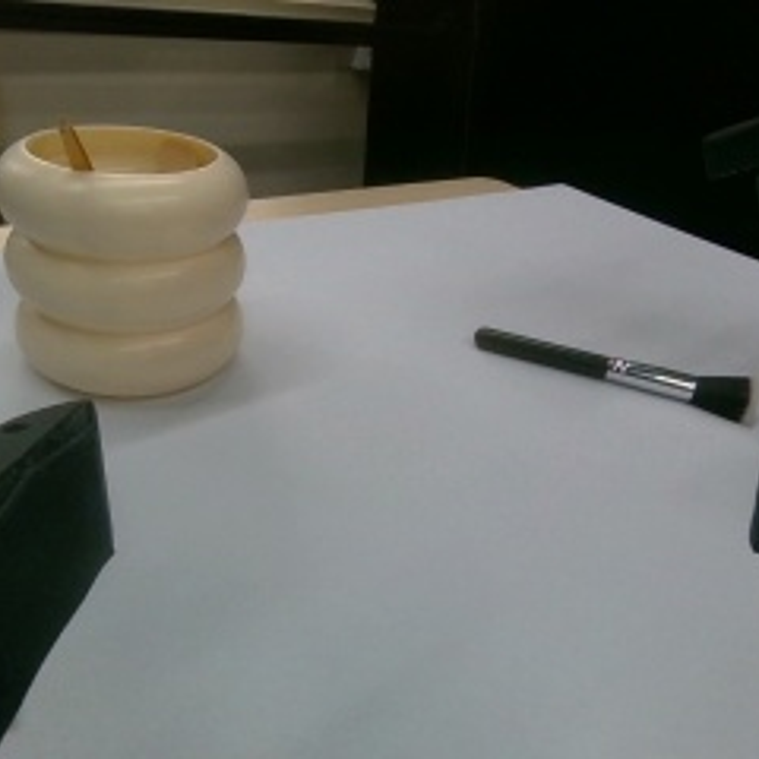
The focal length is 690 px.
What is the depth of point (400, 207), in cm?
59.2
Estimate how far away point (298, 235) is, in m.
0.503
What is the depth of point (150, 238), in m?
0.265
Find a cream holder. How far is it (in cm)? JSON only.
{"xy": [124, 251], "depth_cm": 26.3}
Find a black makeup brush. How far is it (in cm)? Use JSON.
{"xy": [716, 393], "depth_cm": 35.3}
